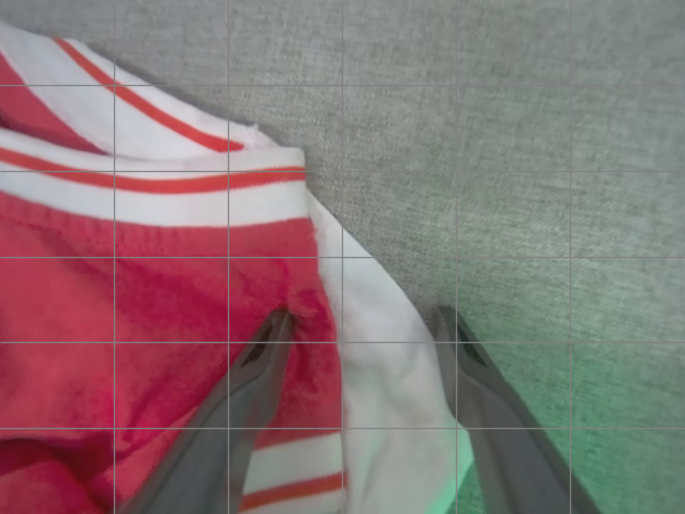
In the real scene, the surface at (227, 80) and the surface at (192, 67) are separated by 1.4cm, point to point.
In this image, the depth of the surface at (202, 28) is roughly 11.3cm.
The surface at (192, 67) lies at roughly 11.4cm from the camera.
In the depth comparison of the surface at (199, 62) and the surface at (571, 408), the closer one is the surface at (571, 408).
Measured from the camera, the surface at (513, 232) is 9.0cm away.
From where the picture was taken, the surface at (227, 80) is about 11.0cm away.
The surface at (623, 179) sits 8.4cm from the camera.
